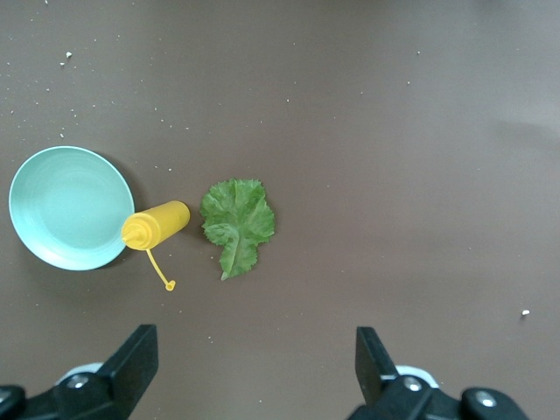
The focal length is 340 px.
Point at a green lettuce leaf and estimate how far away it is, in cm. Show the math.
Position in the image: (236, 212)
Edge pixels: (223, 182), (253, 263)
Span in pixels = √((253 − 223)² + (263 − 182)²) = 86 px
Physical span ≈ 14.1 cm
Depth = focal length × physical span ÷ span in pixels = 340 × 14.1 ÷ 86 = 55.7 cm
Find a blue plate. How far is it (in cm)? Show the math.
Position in the image: (71, 199)
Edge pixels: (54, 265), (85, 150)
Span in pixels = √((85 − 54)² + (265 − 150)²) = 119 px
Physical span ≈ 19.4 cm
Depth = focal length × physical span ÷ span in pixels = 340 × 19.4 ÷ 119 = 55.4 cm
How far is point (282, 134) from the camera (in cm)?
53.0
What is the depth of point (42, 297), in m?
0.580
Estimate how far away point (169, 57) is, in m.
0.512
